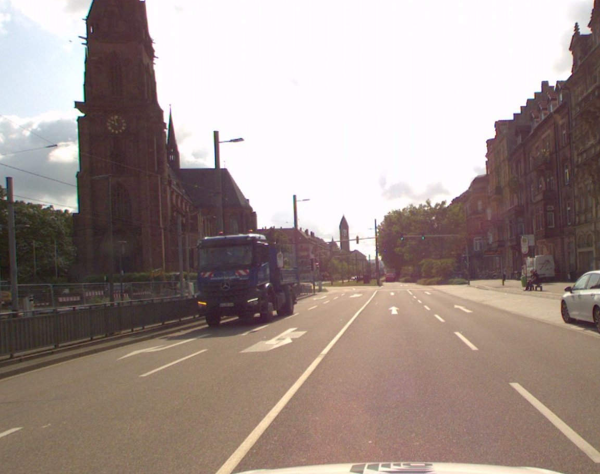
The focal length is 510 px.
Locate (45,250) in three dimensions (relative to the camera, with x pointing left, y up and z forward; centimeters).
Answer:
(3560, -214, 8039)

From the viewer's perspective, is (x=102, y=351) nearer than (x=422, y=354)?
No

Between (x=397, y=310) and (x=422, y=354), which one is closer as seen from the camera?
(x=422, y=354)

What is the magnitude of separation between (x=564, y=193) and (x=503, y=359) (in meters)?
40.8

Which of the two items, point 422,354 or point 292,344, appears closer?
point 422,354

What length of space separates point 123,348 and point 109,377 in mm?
4696

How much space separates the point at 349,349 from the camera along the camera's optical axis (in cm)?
1044

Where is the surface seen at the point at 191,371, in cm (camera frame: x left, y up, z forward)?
(186, -240, 944)

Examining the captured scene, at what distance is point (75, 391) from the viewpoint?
8.42 meters

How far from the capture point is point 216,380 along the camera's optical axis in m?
8.24

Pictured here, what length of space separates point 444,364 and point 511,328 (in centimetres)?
528

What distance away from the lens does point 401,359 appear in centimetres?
881

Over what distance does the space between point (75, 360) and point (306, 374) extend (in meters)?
7.01

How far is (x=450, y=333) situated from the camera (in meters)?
12.1

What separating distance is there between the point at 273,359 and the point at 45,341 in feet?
19.6

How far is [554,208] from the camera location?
148 ft

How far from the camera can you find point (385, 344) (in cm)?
1068

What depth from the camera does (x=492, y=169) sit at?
240 feet

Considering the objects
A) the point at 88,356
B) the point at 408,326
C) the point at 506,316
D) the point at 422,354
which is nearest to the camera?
the point at 422,354

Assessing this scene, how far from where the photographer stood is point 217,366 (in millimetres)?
9662

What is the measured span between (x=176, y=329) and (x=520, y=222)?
49265mm

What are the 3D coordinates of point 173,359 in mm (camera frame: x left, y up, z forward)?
(2560, -2574, 11115)

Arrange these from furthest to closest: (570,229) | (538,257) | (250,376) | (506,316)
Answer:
(538,257), (570,229), (506,316), (250,376)
